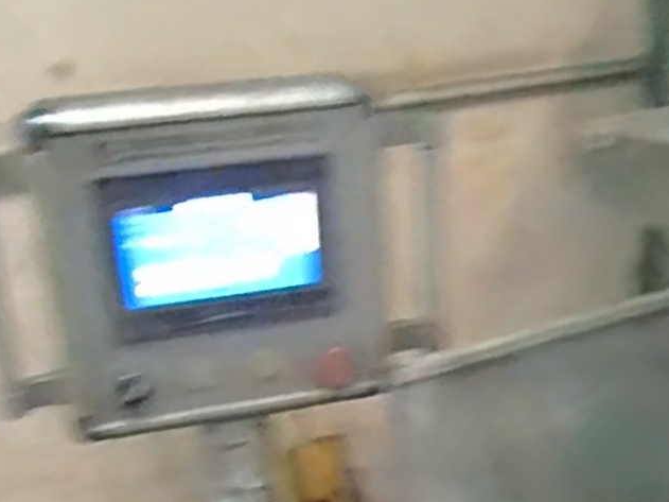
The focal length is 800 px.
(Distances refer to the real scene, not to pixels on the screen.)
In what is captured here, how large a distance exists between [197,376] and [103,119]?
23.6 centimetres

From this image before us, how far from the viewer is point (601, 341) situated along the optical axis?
0.736 meters

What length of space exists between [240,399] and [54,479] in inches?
36.54

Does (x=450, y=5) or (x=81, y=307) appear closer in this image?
(x=81, y=307)

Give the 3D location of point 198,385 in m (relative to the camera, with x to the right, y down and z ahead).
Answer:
(-0.121, 0.120, 0.706)

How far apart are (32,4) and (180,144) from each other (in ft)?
3.152

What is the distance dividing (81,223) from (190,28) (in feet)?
3.406

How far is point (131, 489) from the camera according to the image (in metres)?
1.541

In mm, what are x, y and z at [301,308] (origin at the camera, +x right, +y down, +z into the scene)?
(-30, 51, 715)

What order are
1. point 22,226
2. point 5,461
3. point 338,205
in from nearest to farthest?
point 22,226 < point 338,205 < point 5,461

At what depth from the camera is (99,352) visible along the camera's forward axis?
693 millimetres

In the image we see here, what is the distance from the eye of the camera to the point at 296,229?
2.279 feet

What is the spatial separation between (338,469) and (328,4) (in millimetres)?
938

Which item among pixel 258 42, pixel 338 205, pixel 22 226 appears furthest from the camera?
pixel 258 42

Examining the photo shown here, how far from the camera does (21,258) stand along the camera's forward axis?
0.650 m

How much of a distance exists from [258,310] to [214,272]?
5.3cm

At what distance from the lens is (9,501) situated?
145.0 centimetres

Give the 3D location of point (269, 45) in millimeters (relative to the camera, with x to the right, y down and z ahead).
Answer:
(-134, -424, 1664)

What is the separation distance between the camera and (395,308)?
0.751 m

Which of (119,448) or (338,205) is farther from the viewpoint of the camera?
(119,448)

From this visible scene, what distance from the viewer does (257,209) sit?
0.680 m

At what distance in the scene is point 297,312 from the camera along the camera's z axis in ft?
2.347

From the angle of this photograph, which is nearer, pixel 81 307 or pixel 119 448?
pixel 81 307
